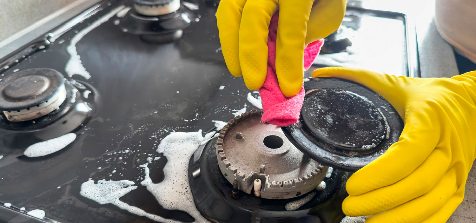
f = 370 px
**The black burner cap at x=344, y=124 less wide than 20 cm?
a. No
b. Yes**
b

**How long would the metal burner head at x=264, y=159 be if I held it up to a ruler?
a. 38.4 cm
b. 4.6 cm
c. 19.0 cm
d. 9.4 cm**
d

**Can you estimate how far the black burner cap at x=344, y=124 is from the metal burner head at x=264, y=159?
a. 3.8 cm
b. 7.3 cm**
b

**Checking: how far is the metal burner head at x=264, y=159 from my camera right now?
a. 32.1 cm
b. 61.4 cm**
a

